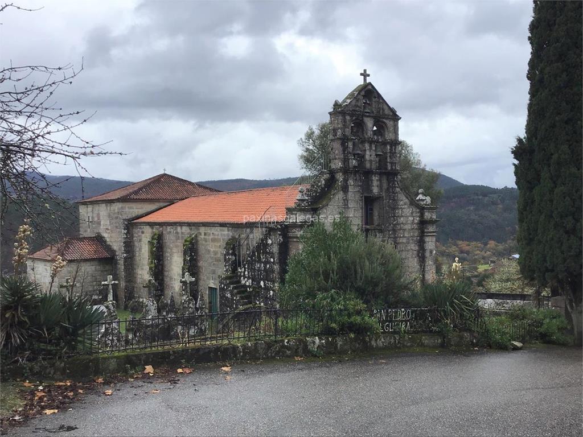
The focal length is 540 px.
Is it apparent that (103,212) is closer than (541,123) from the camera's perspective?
No

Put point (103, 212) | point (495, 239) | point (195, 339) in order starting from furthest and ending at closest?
point (495, 239)
point (103, 212)
point (195, 339)

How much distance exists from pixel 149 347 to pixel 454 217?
5732 cm

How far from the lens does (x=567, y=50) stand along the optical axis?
47.0ft

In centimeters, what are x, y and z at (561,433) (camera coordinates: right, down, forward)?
(337, 269, 673)

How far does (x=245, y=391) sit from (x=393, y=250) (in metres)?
5.82

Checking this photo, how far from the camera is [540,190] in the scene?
15055 mm

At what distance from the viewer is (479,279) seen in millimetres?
31719

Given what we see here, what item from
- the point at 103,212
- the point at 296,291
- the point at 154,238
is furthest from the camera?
the point at 103,212

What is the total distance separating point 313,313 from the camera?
1093cm

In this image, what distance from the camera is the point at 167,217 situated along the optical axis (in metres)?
26.1

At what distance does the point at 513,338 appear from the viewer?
12.8 m

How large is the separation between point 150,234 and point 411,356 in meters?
18.7

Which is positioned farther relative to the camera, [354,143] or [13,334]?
[354,143]

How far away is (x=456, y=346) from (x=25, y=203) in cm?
913

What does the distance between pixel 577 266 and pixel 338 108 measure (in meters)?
8.13

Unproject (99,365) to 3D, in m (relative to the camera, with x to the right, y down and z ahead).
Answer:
(-3.05, 2.35, 8.59)

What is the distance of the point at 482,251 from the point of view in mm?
51312

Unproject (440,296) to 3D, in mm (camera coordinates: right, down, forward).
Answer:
(3288, 1716, 11898)

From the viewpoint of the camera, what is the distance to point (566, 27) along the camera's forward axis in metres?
14.3

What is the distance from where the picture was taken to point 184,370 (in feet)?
29.6

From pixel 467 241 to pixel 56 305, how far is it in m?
53.2

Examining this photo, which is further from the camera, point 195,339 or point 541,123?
point 541,123
